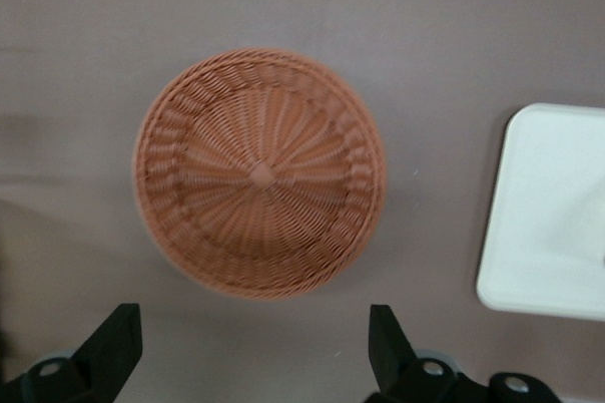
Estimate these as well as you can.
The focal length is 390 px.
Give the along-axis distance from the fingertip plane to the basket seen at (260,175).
Around 0.334 m forward.

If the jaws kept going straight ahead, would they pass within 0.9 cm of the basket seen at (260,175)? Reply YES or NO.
NO

